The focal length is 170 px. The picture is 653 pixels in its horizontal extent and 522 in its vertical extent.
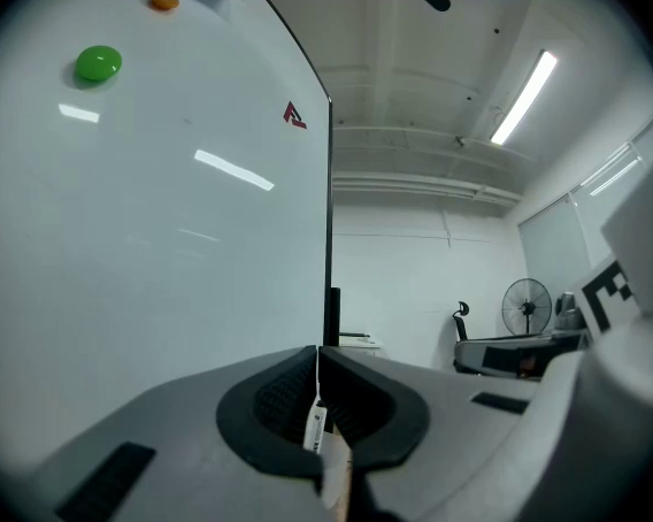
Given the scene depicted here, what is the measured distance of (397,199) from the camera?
2751mm

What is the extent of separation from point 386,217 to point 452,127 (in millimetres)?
2009

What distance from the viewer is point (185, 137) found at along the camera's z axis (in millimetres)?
82

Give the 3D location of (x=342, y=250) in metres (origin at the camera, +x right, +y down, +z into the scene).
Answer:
(0.231, -0.162, 2.565)

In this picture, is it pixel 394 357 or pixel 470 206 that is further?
pixel 470 206

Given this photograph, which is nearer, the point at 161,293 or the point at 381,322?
the point at 161,293

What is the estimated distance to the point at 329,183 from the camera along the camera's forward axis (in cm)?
34.6

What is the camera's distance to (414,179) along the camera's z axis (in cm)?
214.1

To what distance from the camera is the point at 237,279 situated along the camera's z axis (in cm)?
12.6

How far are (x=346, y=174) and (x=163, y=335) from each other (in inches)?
97.40

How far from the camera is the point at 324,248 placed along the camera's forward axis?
0.973 ft

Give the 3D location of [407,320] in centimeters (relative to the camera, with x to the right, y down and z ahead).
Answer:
(111.5, 81.1, 221.2)

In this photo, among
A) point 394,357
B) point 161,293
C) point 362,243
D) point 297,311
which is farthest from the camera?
point 362,243

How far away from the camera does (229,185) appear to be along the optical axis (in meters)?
0.121

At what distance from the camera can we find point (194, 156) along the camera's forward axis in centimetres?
9.1

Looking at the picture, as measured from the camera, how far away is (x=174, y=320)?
0.255 feet

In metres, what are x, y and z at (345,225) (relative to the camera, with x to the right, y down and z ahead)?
(0.297, -0.548, 2.674)

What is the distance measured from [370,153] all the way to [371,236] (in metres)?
1.445

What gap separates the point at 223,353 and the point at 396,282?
2507 millimetres

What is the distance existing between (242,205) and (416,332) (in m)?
2.622

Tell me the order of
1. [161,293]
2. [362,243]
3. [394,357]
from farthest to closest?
[362,243], [394,357], [161,293]

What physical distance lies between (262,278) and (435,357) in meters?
2.792
